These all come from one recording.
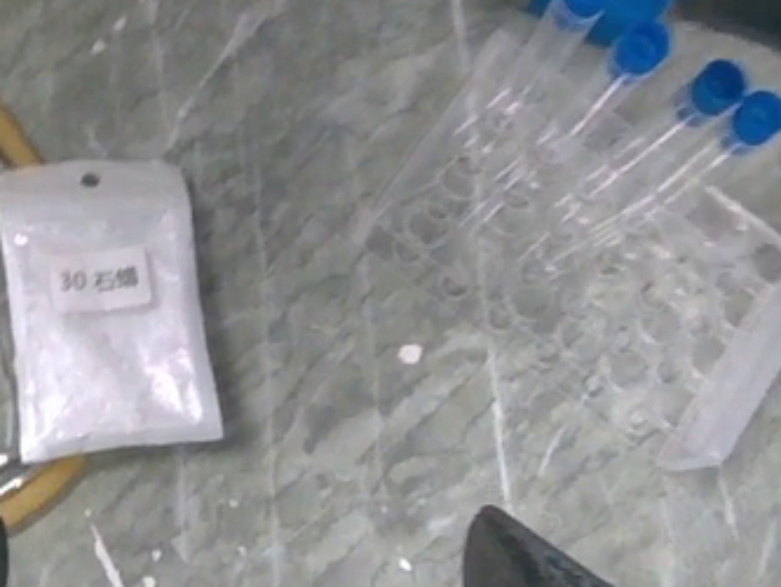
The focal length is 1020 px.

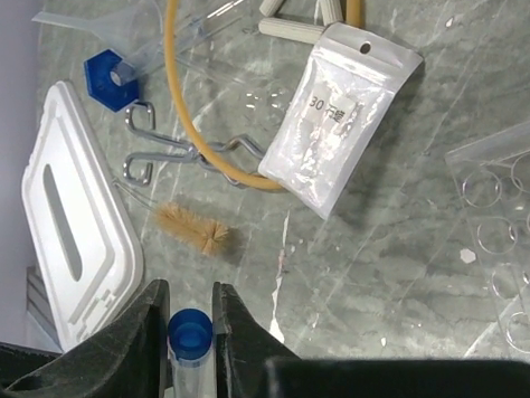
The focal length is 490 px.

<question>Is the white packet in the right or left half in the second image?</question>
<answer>Right.</answer>
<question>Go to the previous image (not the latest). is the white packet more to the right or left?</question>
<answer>Left.</answer>
